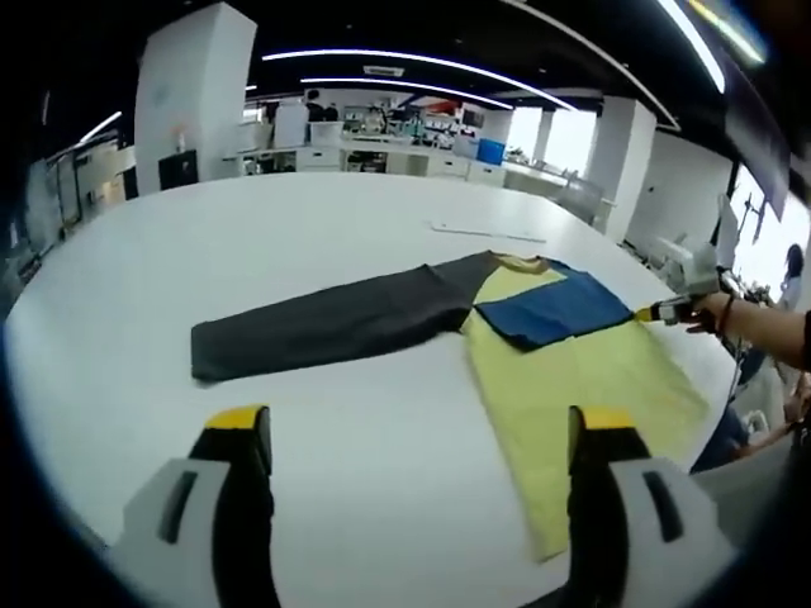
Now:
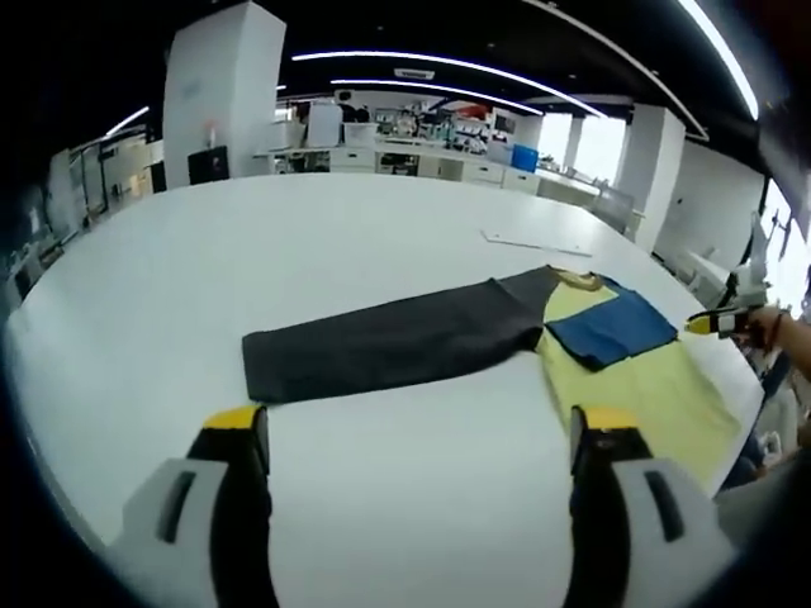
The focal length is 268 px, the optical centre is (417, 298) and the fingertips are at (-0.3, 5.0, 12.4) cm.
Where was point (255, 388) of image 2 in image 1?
[198, 368]
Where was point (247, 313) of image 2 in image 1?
[199, 306]
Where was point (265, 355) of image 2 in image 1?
[209, 341]
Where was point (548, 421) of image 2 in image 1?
[467, 398]
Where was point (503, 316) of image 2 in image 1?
[431, 299]
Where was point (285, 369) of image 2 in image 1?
[225, 352]
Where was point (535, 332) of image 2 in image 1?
[461, 313]
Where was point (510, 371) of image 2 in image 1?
[432, 351]
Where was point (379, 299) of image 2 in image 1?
[315, 288]
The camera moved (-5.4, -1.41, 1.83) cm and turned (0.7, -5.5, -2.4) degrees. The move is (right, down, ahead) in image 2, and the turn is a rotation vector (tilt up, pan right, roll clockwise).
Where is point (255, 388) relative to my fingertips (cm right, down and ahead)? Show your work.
Match in image 1: (198, 368)
Lens distortion: too large to triangulate
Depth ≈ 18.5 cm
Right of the camera ≈ -13.5 cm
Down from the camera ≈ 7.6 cm
Offset = (right, down, depth) − fingertips = (-13.5, 7.6, 18.5) − (-0.3, 5.0, 12.4) = (-13.2, 2.6, 6.1) cm
Between the fingers? no
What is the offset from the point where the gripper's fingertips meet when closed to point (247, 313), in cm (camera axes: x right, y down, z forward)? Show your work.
Match in image 1: (199, 306)
Lens distortion: too large to triangulate
Depth ≈ 26.0 cm
Right of the camera ≈ -19.3 cm
Down from the camera ≈ 1.7 cm
Offset = (right, down, depth) − fingertips = (-19.3, 1.7, 26.0) − (-0.3, 5.0, 12.4) = (-19.0, -3.3, 13.6) cm
Between the fingers? no
